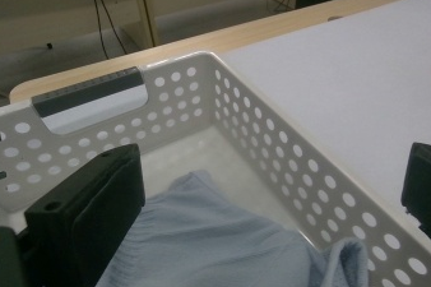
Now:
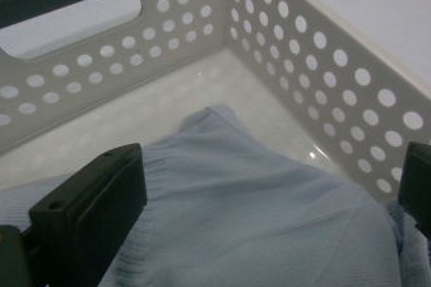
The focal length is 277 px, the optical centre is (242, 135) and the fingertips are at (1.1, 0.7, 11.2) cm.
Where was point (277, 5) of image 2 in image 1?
[243, 99]
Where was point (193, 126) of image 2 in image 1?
[178, 186]
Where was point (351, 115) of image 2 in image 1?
[296, 180]
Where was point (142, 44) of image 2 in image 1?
[146, 123]
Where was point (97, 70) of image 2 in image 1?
[110, 142]
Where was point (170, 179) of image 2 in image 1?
[156, 226]
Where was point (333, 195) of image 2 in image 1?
[273, 237]
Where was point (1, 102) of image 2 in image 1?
[38, 165]
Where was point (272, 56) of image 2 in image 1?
[243, 134]
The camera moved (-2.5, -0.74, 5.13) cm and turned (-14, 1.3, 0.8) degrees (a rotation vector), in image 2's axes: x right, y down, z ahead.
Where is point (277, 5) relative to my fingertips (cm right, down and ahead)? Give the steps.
In image 1: (243, 99)
Lens distortion: small
Without the rotation = (243, 99) rotated by (14, -1.3, -0.8) degrees = (236, 26)
Parallax in x = 236 − 277 = -41 px
Pixels from centre = 236 − 242 = -6 px
Depth = (focal length × move right − pixels from centre × move ahead) ÷ parallax = (277 × (-2.5) − (-6) × 5.13) ÷ (-41) = (-692.5 − (-30.78)) ÷ (-41) = -661.72 ÷ (-41) = 16.1 cm
Right of the camera = (x − centre x) × depth ÷ focal length = (277 − 242) × 16.1 ÷ 277 = 2.0 cm
Down from the camera = (y − centre y) × depth ÷ focal length = (5 − 135) × 16.1 ÷ 277 = -7.6 cm
From the fingertips = (right, down, depth) − fingertips = (2.0, -7.6, 16.1) − (1.1, 0.7, 11.2) = (0.9, -8.3, 4.9) cm
Between the fingers? no
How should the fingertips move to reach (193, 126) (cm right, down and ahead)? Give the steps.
In image 1: (178, 186)
Lens distortion: small
Without the rotation = (178, 186) rotated by (14, -1.3, -0.8) degrees = (173, 119)
Parallax in x = 173 − 193 = -20 px
Pixels from centre = 173 − 242 = -69 px
Depth = (focal length × move right − pixels from centre × move ahead) ÷ parallax = (277 × (-2.5) − (-69) × 5.13) ÷ (-20) = (-692.5 − (-353.97)) ÷ (-20) = -338.53 ÷ (-20) = 16.9 cm
Right of the camera = (x − centre x) × depth ÷ focal length = (193 − 242) × 16.9 ÷ 277 = -3.0 cm
Down from the camera = (y − centre y) × depth ÷ focal length = (126 − 135) × 16.9 ÷ 277 = -0.5 cm
From the fingertips = (right, down, depth) − fingertips = (-3.0, -0.5, 16.9) − (1.1, 0.7, 11.2) = (-4.1, -1.2, 5.7) cm
Between the fingers? no
